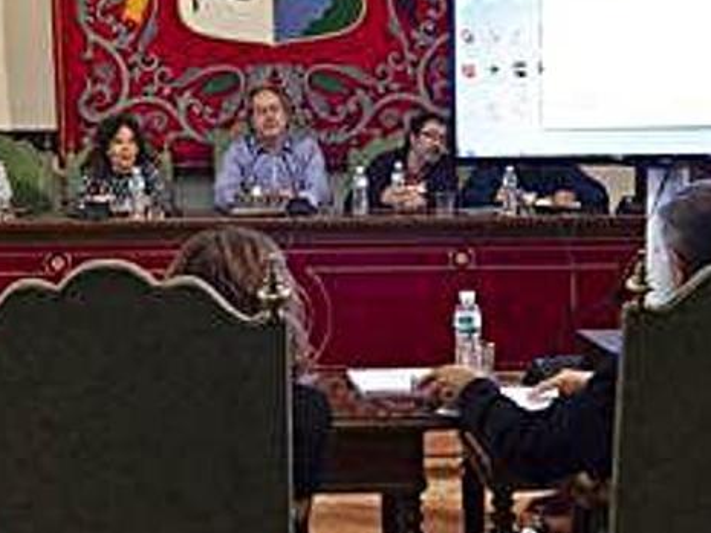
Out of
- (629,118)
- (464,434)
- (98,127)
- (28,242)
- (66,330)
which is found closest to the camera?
(66,330)

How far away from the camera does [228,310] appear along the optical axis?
9.30 feet

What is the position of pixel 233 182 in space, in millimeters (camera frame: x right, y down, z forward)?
(-491, -338, 7511)

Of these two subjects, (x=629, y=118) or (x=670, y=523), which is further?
(x=629, y=118)

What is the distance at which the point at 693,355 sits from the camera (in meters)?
2.89

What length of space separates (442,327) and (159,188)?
1.30 metres

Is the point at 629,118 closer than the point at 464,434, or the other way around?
the point at 464,434

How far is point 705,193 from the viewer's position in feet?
9.85

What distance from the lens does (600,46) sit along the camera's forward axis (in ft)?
15.8

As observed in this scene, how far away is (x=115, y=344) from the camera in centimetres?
284

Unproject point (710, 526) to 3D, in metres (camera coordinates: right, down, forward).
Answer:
(0.56, 0.41, 2.98)

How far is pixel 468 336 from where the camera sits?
400 cm

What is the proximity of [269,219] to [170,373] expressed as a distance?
406 centimetres

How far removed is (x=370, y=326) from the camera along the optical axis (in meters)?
6.92

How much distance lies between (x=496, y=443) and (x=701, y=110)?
6.23ft

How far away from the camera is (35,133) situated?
8628 millimetres

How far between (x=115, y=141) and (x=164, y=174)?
38 centimetres

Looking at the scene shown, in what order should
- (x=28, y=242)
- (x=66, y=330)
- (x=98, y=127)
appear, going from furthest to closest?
(x=98, y=127) → (x=28, y=242) → (x=66, y=330)

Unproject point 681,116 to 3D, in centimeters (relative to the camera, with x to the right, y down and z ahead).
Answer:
(83, -38, 478)

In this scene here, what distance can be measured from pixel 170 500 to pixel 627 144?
228 centimetres

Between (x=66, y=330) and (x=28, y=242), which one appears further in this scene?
(x=28, y=242)

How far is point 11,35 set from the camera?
8.67m

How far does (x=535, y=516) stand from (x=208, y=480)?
2120mm
